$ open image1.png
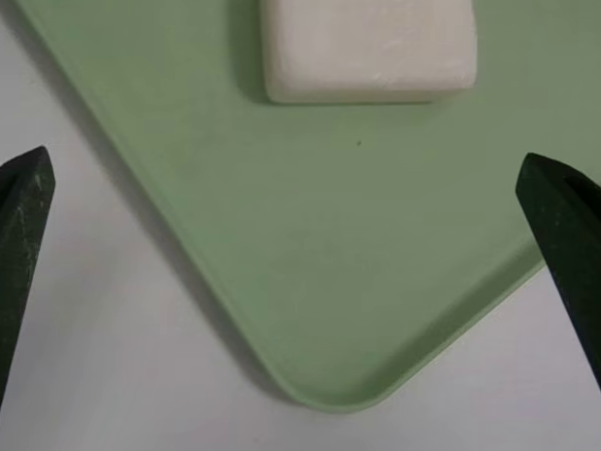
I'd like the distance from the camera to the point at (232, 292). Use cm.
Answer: 25.1 centimeters
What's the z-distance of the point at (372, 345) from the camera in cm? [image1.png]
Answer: 26.5 centimeters
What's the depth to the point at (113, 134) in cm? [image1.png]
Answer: 23.9 centimeters
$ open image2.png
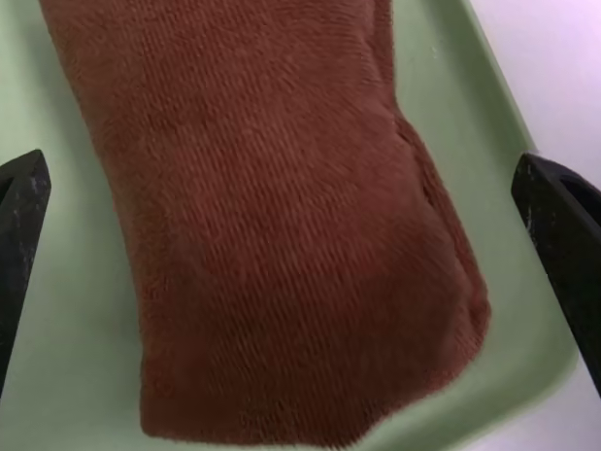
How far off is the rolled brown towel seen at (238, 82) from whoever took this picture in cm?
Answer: 12.3 centimeters
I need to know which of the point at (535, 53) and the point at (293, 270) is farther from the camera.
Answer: the point at (535, 53)
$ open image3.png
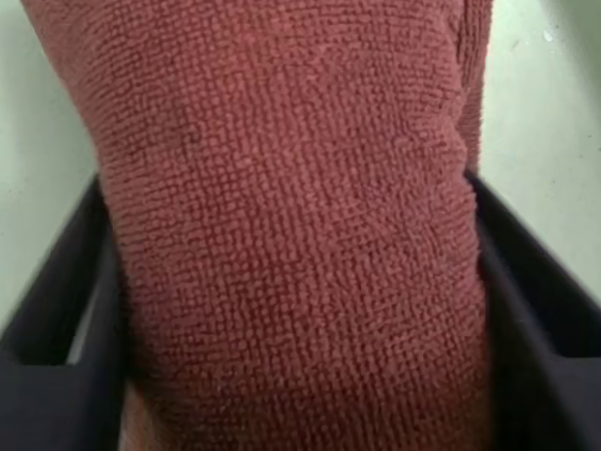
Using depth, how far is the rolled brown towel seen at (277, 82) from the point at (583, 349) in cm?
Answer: 6.0 centimeters
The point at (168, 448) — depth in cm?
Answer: 10.1 centimeters
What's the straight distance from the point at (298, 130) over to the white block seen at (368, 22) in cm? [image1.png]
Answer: 5.2 centimeters
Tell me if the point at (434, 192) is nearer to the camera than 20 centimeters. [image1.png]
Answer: no
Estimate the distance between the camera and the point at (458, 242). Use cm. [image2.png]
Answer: 15.8 centimeters
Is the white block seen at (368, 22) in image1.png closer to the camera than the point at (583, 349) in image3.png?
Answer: no
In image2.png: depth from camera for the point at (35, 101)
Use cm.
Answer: 17.0 centimeters
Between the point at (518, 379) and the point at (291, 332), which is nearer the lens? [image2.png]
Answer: the point at (291, 332)
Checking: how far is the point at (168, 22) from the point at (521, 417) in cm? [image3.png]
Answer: 7.7 centimeters
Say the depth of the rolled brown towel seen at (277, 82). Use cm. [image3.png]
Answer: 9.1 centimeters
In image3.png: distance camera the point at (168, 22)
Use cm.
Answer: 9.1 centimeters
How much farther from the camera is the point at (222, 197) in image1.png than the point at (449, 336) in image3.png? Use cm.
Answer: 15.7 centimeters
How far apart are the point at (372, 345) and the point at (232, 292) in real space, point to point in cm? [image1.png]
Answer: 6.2 centimeters
